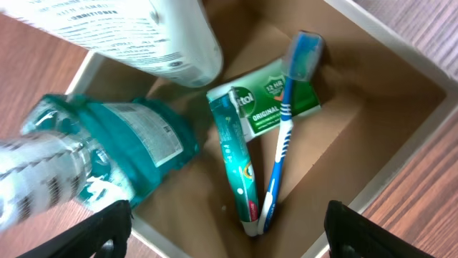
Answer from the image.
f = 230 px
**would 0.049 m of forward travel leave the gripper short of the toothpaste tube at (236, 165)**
Yes.

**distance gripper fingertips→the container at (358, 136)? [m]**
That's about 0.144 m.

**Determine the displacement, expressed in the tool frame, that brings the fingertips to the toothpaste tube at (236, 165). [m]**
You'd move 0.007 m to the right, 0.043 m down and 0.096 m forward.

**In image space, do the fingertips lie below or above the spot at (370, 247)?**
The fingertips appear above the spot at (370, 247) in the photo.

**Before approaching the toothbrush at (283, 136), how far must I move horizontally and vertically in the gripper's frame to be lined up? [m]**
To center the toothbrush at (283, 136) on the tool axis, the gripper moves 0.046 m to the right and 0.021 m down.

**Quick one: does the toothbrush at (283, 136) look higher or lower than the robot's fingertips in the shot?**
In the shot, the toothbrush at (283, 136) appears higher than the robot's fingertips.

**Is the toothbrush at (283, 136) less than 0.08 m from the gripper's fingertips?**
No.

